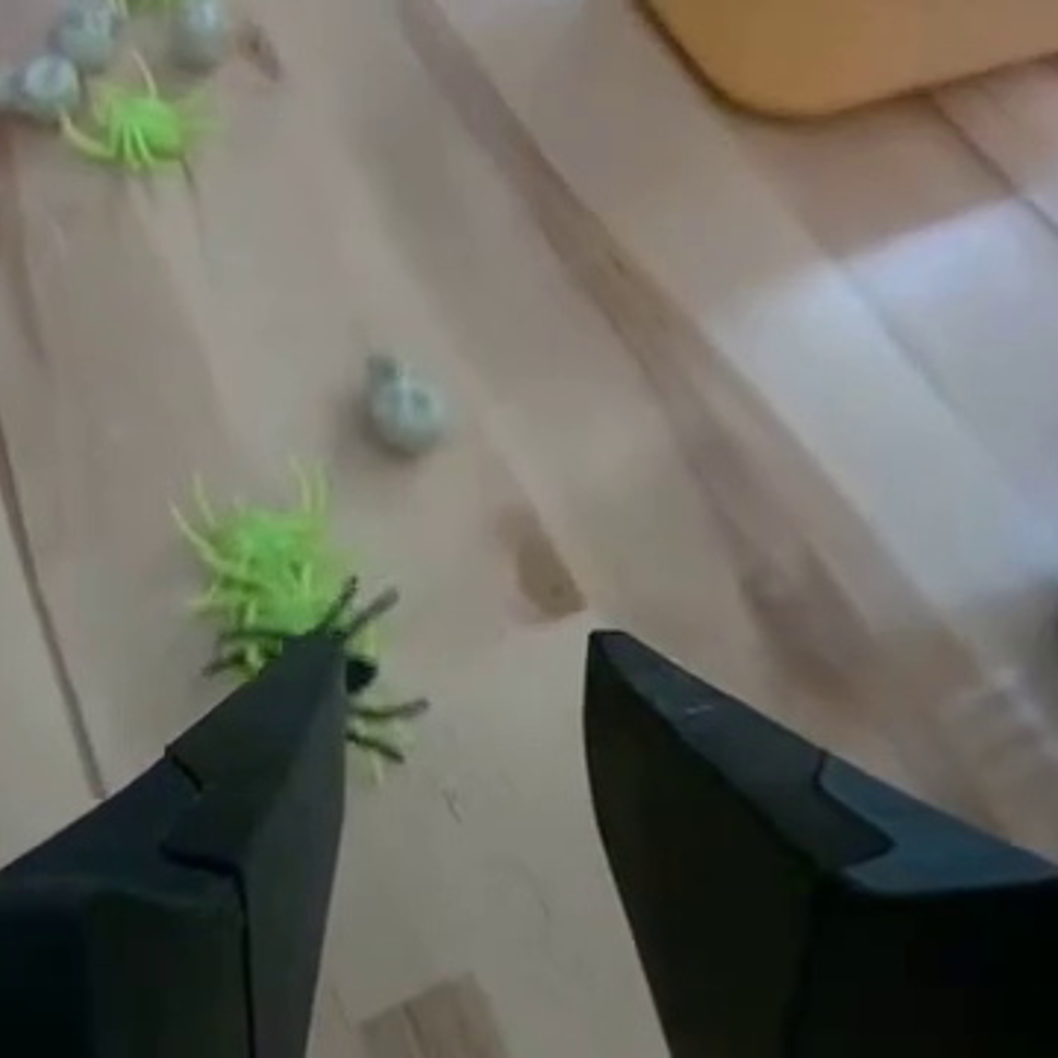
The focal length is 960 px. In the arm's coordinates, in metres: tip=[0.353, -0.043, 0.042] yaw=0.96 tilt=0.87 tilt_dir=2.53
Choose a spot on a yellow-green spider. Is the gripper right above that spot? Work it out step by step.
Yellow-green spider: at (260, 565)
Spot straight below the gripper: (460, 785)
Gap right in the image ≈ -0.034 m
Gap up in the image ≈ 0.036 m
Image right, in the arm's axes = (cos(yaw), sin(yaw)) = (cos(0.96), sin(0.96)) = (0.574, 0.819)
Image up, in the arm's axes = (-sin(yaw), cos(yaw)) = (-0.819, 0.574)
Move = gap right × image right + gap up × image up = -0.034 × (0.574, 0.819) + 0.036 × (-0.819, 0.574) = (-0.049, -0.007) m
Target = tip + move = (0.353, -0.043) + (-0.049, -0.007) = (0.304, -0.050) m
Length of the move = √((-0.049)² + (-0.007)²) = 0.049 m
Lined up (within 0.02 m)? 0.049 ≥ 0.02, so no
